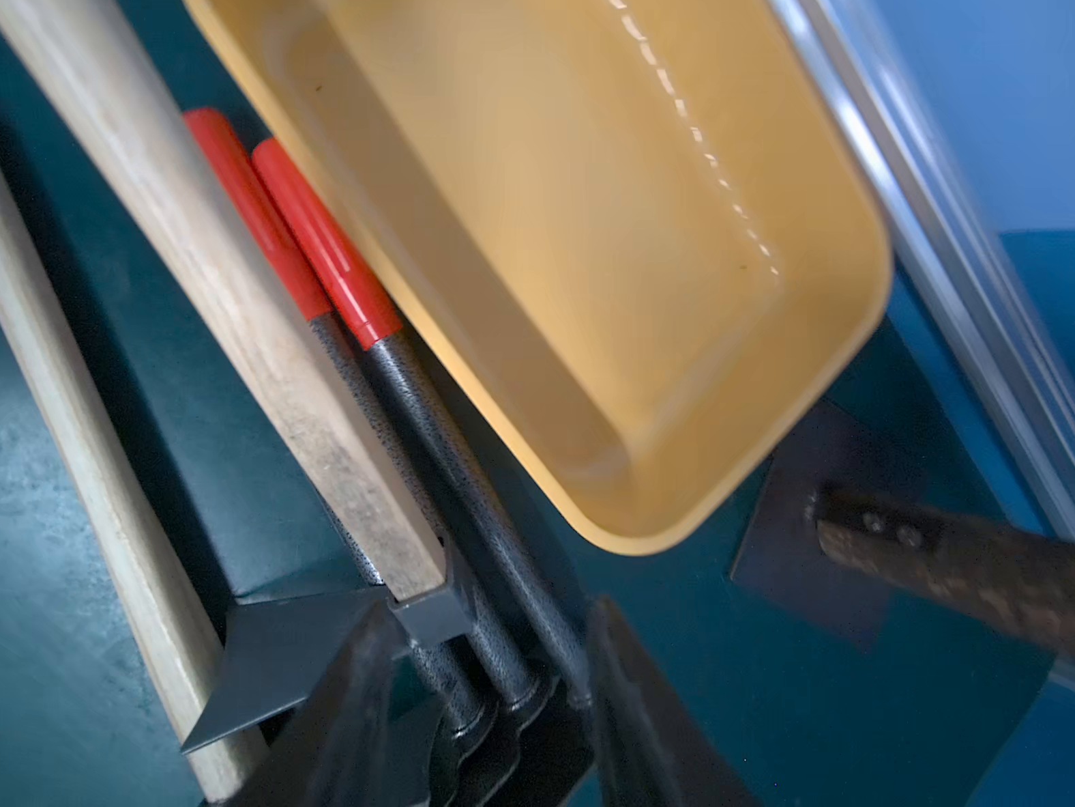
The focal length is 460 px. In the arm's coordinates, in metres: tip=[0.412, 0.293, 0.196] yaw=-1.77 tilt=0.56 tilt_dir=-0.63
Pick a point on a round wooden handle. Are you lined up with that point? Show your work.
Round wooden handle: pixel (37, 327)
Spot straight below the gripper: (411, 484)
Error right in the picture ≈ -0.180 m
Error up in the picture ≈ 0.078 m
Picture right, in the arm's axes = (cos(yaw), sin(yaw)) = (cos(-1.77), sin(-1.77)) = (-0.198, -0.980)
Picture up, in the arm's axes = (-sin(yaw), cos(yaw)) = (0.980, -0.198)
Move = error right × picture right + error up × picture up = -0.180 × (-0.198, -0.980) + 0.078 × (0.980, -0.198) = (0.112, 0.161) m
Goal = tip + move = (0.412, 0.293) + (0.112, 0.161) = (0.524, 0.454) m
Distance to move = √(0.112² + 0.161²) = 0.196 m
Lined up (within 0.02 m)? 0.196 ≥ 0.02, so no
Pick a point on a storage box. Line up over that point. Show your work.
Storage box: pixel (604, 235)
Spot straight below the gripper: (411, 484)
Error right in the picture ≈ 0.122 m
Error up in the picture ≈ 0.147 m
Picture right, in the arm's axes = (cos(yaw), sin(yaw)) = (cos(-1.77), sin(-1.77)) = (-0.198, -0.980)
Picture up, in the arm's axes = (-sin(yaw), cos(yaw)) = (0.980, -0.198)
Move = error right × picture right + error up × picture up = 0.122 × (-0.198, -0.980) + 0.147 × (0.980, -0.198) = (0.120, -0.149) m
Goal = tip + move = (0.412, 0.293) + (0.120, -0.149) = (0.532, 0.144) m
Distance to move = √(0.120² + (-0.149)²) = 0.191 m
Lined up to begin with (within 0.02 m)? 0.191 ≥ 0.02, so no
